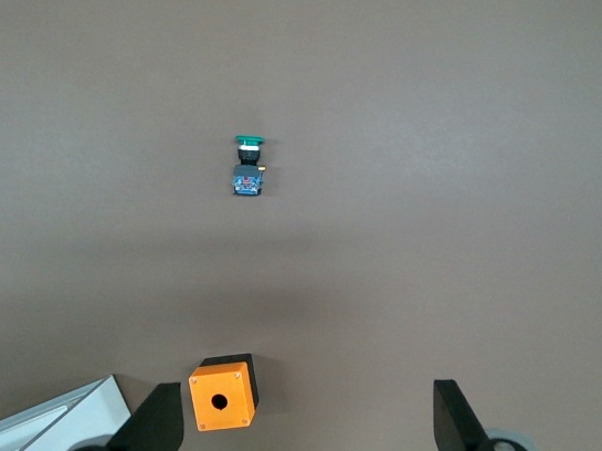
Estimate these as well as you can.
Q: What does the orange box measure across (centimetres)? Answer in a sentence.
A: To fit around the orange box, the fingers should spread 8.7 cm.
